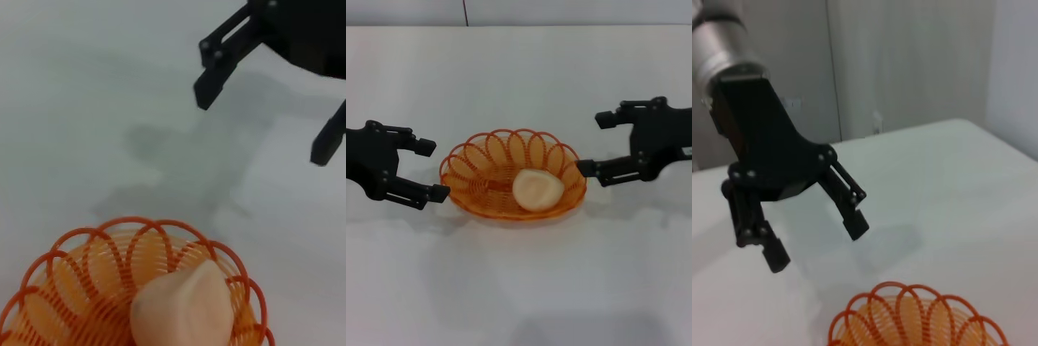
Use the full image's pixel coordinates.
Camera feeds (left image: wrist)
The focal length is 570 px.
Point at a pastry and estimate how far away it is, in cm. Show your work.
Pixel: (182, 317)
Edge pixels: (134, 341), (232, 305)
Apparent size = sqrt((232 - 134)^2 + (341 - 305)^2) = 104 px
Real size ≈ 5.4 cm
Depth = focal length * real size / apparent size = 570 * 5.4 / 104 = 29.6 cm
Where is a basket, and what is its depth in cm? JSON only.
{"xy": [90, 303], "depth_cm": 33.1}
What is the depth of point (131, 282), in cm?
34.7
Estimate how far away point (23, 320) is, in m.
0.298
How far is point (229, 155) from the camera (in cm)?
51.0
